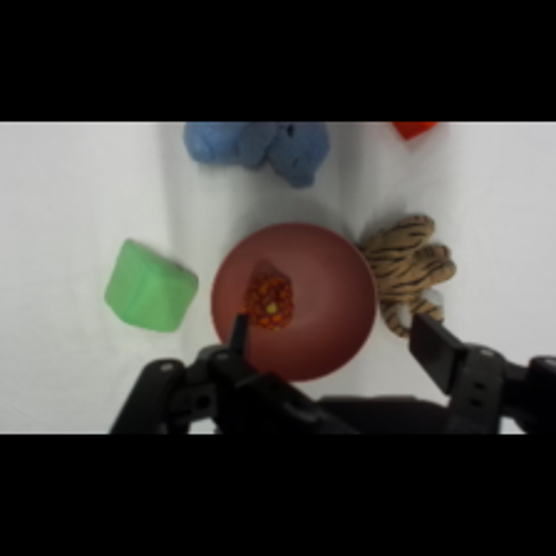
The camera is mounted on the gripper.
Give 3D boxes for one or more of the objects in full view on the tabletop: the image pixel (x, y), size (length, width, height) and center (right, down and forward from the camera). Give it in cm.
green block: [147, 291]; [9.7, 8.2, 4.8]; [-15.0, 1.3, 35.0] cm
red bowl: [333, 289]; [17.1, 17.1, 5.5]; [1.9, 2.6, 34.9] cm

